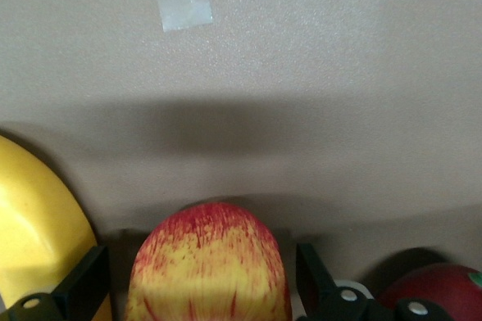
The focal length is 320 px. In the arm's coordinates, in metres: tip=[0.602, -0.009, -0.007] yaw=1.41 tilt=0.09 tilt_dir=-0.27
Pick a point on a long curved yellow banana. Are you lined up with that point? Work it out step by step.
Long curved yellow banana: pixel (26, 226)
Where the gripper would land: (205, 249)
Offset right in the picture ≈ -0.069 m
Offset up in the picture ≈ 0.031 m
Picture right, in the arm's axes = (cos(yaw), sin(yaw)) = (cos(1.41), sin(1.41)) = (0.160, 0.987)
Picture up, in the arm's axes = (-sin(yaw), cos(yaw)) = (-0.987, 0.160)
Move = offset right · picture right + offset up · picture up = -0.069 · (0.160, 0.987) + 0.031 · (-0.987, 0.160) = (-0.042, -0.063) m
New position = tip + move = (0.602, -0.009) + (-0.042, -0.063) = (0.560, -0.072) m
Distance to move = √((-0.042)² + (-0.063)²) = 0.076 m
Lined up (within 0.02 m)? 0.076 ≥ 0.02, so no
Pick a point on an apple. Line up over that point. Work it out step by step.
Apple: pixel (208, 268)
Where the gripper would land: (205, 249)
Offset right in the picture ≈ 0.006 m
Offset up in the picture ≈ 0.026 m (measured parallel to the ground, though from here the point appears below the landing spot)
Picture right, in the arm's axes = (cos(yaw), sin(yaw)) = (cos(1.41), sin(1.41)) = (0.160, 0.987)
Picture up, in the arm's axes = (-sin(yaw), cos(yaw)) = (-0.987, 0.160)
Move = offset right · picture right + offset up · picture up = 0.006 · (0.160, 0.987) + 0.026 · (-0.987, 0.160) = (-0.025, 0.010) m
New position = tip + move = (0.602, -0.009) + (-0.025, 0.010) = (0.577, 0.001) m
Distance to move = √((-0.025)² + 0.010²) = 0.027 m
Lined up before moving (within 0.02 m)? 0.027 ≥ 0.02, so no
